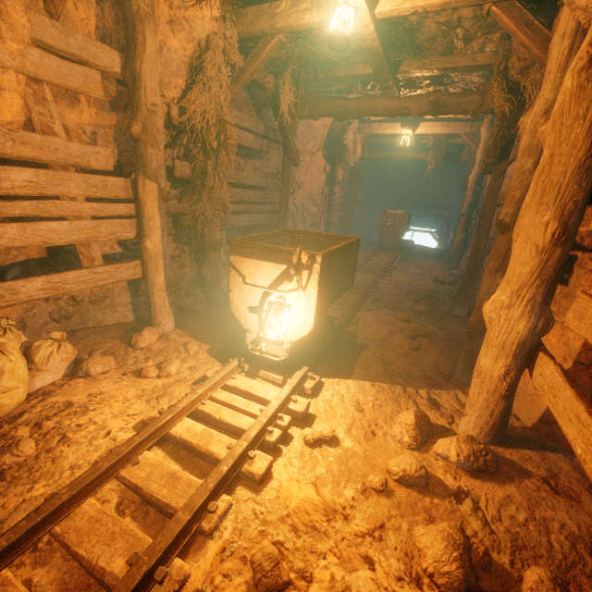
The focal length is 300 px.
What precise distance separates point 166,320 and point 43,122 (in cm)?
255

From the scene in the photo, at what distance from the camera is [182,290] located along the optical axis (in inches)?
197

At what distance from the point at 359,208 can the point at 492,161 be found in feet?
35.2

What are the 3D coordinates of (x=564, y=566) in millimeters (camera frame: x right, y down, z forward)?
(1647, 1659, 1814)

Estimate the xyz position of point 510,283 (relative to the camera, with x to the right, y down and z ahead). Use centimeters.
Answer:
(169, -10, 234)

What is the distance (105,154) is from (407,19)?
14.7 ft

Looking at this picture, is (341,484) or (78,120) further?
(78,120)

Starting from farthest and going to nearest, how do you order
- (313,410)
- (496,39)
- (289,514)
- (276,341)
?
(496,39) → (313,410) → (276,341) → (289,514)

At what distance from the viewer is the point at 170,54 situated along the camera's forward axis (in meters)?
3.82

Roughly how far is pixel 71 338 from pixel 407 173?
1749 cm

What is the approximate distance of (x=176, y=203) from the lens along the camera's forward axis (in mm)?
4379

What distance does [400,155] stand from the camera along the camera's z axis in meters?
11.3

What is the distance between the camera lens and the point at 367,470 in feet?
7.95

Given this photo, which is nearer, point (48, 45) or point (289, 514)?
point (289, 514)

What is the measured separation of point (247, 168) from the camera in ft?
20.8

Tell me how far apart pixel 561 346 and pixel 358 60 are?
5.82m

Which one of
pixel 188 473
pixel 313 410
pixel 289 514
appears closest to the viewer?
pixel 289 514

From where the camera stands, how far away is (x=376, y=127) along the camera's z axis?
9.27 m

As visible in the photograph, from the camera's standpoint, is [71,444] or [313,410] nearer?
[71,444]

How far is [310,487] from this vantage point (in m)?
2.21

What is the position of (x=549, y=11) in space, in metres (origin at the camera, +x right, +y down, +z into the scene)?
(3.27, -3.67, 3.82)

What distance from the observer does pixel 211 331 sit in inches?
179

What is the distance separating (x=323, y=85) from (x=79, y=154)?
19.7 feet
